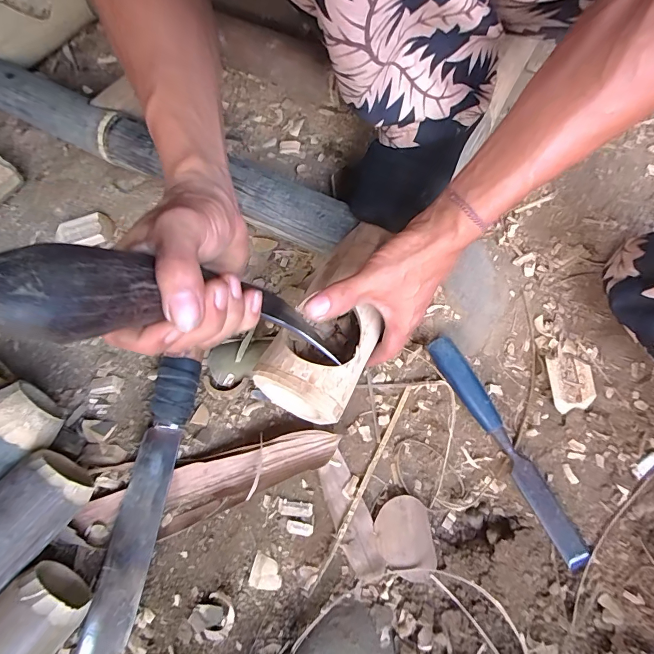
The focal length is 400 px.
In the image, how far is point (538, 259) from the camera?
0.467m

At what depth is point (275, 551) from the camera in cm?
34.3

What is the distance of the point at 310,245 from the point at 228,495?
0.832 ft

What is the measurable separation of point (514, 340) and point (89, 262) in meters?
0.395

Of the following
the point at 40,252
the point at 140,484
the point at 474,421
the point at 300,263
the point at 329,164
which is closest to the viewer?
the point at 40,252

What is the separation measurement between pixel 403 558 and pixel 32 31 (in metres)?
0.828

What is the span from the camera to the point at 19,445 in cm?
32.3

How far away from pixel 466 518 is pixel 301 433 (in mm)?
171

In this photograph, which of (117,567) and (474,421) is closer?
(117,567)

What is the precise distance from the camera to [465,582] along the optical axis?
13.24 inches

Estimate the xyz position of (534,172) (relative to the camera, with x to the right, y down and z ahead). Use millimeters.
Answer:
(134, -100, 260)

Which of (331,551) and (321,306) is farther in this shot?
(331,551)

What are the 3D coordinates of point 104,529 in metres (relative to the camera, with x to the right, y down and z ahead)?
(-0.195, 0.177, 0.352)

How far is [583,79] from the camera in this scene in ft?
0.775

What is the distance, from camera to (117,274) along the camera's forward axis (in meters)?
0.184

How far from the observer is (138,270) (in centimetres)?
19.7

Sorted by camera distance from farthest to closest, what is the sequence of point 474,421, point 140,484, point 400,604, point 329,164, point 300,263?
point 329,164 → point 300,263 → point 474,421 → point 140,484 → point 400,604

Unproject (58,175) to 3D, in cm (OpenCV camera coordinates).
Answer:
(-35.3, -19.9, 52.9)

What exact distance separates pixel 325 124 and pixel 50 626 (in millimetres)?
605

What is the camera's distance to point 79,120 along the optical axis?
1.553 feet

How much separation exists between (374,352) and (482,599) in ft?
0.728

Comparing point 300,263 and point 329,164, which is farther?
point 329,164

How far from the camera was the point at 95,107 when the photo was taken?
18.90 inches
